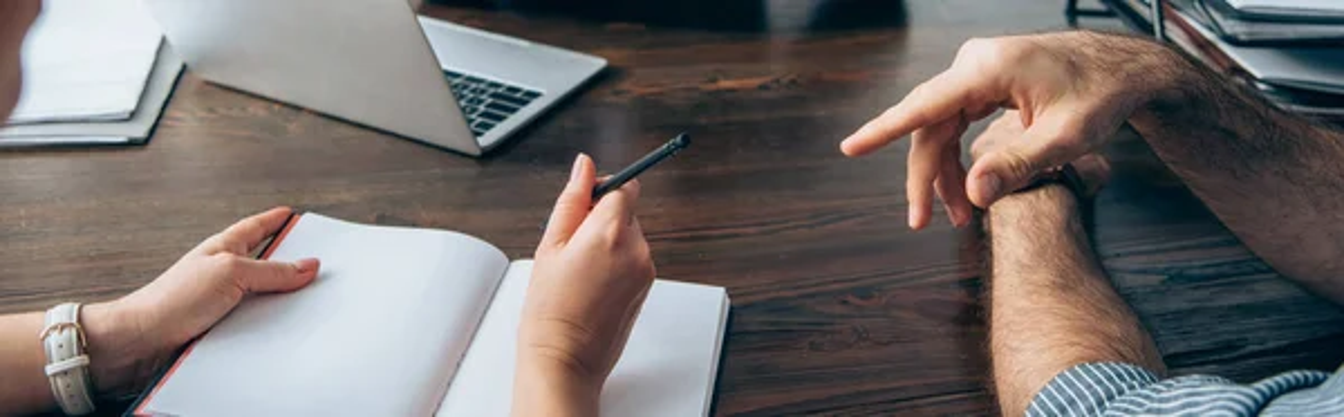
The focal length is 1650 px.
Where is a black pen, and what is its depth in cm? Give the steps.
Position in the image: (639, 167)
Edge pixels: (543, 227), (688, 135)
Apparent span = sqrt((688 - 543)^2 + (227 - 135)^2) = 172 px
Actual span ≈ 11.5 cm
Depth = focal length * actual span / apparent span = 1650 * 11.5 / 172 = 110.3 cm
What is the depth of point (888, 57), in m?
1.544
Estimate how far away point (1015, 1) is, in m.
1.674
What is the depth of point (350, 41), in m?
1.313
